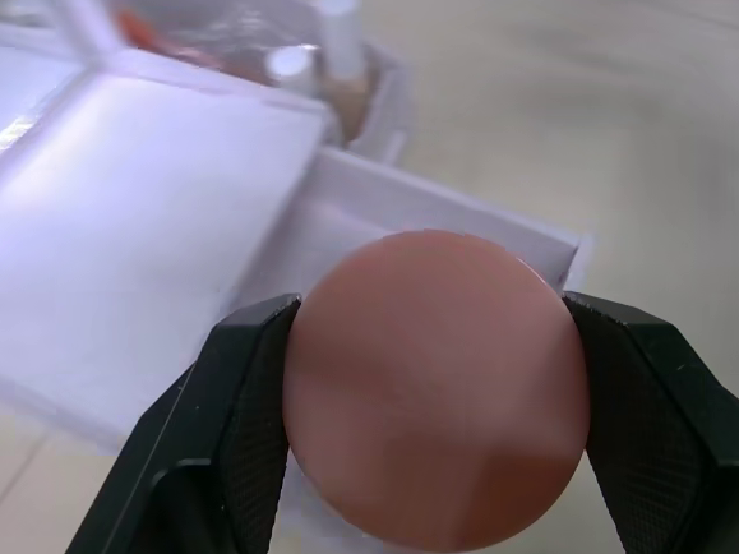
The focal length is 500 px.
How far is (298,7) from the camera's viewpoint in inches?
12.10

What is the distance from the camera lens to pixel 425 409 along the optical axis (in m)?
0.08

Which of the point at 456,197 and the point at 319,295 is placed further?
the point at 456,197

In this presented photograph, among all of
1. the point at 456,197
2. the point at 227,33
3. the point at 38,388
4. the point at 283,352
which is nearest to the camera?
the point at 283,352

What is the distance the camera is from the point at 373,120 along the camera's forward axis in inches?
12.62

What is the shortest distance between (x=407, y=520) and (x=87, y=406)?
0.13m

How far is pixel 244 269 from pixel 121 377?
0.06 metres

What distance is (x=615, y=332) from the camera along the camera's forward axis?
7.2cm

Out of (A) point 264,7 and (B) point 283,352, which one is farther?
(A) point 264,7

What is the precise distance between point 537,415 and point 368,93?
0.936ft

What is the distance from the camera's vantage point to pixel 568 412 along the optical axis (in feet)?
0.26

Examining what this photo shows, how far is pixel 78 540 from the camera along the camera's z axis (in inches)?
2.14

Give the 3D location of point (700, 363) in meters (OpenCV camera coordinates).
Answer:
(0.043, 0.011, 0.064)

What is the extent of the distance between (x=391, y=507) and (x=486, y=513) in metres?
0.01

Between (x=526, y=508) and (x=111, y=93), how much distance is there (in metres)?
0.27

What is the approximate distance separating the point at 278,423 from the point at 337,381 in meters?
0.01

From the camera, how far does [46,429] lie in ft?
0.52

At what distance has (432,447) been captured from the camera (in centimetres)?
7.7

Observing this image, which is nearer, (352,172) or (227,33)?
(352,172)

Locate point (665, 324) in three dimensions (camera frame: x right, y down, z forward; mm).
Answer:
(42, 7, 71)

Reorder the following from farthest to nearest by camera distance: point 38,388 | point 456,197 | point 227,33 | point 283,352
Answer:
point 227,33
point 456,197
point 38,388
point 283,352

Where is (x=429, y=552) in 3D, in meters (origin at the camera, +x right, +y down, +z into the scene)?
(0.009, 0.042, 0.076)

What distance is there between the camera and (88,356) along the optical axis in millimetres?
174
